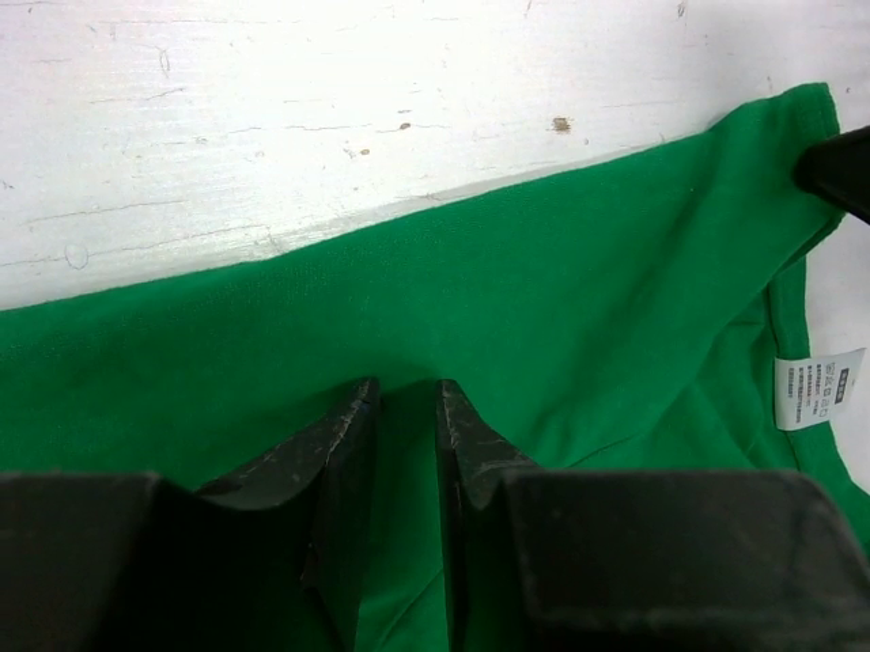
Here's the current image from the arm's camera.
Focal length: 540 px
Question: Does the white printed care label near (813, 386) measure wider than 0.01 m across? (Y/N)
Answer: Y

